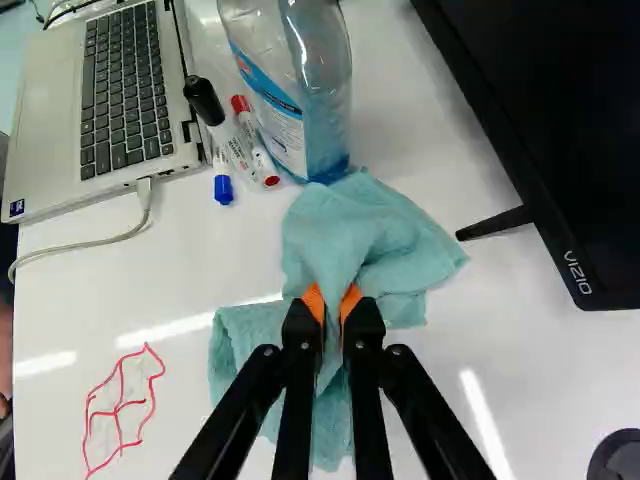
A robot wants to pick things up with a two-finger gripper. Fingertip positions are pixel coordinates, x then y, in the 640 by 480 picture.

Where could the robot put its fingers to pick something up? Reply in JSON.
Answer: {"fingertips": [[193, 143], [241, 99]]}

